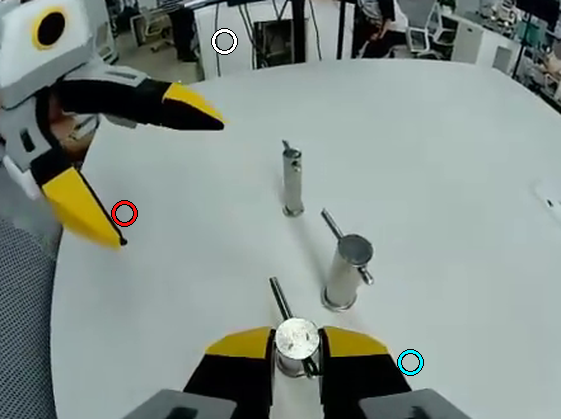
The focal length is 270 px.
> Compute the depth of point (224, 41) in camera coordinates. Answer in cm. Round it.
About 156 cm
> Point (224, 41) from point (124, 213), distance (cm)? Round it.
About 177 cm
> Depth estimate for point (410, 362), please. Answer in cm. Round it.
About 15 cm
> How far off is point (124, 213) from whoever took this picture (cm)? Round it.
About 24 cm
